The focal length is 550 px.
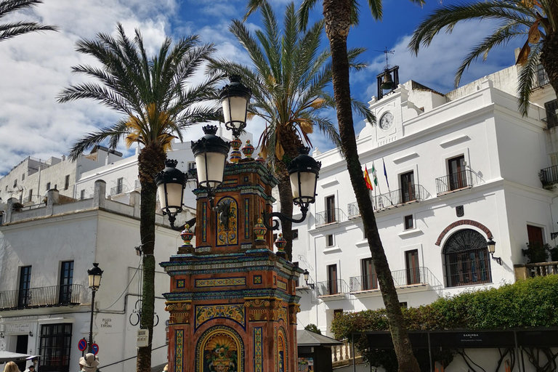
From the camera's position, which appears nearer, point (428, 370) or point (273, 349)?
point (273, 349)

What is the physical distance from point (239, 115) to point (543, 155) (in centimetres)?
2312

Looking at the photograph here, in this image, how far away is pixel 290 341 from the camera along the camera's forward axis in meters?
8.02

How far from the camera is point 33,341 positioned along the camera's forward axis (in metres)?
24.3

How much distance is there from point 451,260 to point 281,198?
463 inches

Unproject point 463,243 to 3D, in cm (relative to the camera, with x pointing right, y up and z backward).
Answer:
(835, -262, -2500)

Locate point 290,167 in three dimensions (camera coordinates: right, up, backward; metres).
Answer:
(0.18, 0.27, -8.06)

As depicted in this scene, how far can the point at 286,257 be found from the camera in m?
8.48

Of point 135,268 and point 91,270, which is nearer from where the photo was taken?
point 91,270

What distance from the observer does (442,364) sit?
22.6m

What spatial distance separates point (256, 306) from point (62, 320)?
1939 cm

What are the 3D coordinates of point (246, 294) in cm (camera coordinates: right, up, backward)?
(-41, -139, -705)

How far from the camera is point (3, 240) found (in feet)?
89.9

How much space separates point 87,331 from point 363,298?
1360 centimetres

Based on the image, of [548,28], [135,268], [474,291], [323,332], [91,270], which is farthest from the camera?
[323,332]

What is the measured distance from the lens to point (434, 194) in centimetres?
2658

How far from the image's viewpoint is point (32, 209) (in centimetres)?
2706

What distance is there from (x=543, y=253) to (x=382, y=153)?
31.7 feet

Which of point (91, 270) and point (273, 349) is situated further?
point (91, 270)

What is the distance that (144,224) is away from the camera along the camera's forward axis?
54.7 feet

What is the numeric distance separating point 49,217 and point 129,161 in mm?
19393

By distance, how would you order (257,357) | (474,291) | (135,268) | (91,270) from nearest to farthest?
(257,357) < (91,270) < (474,291) < (135,268)

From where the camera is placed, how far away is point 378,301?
27.9m
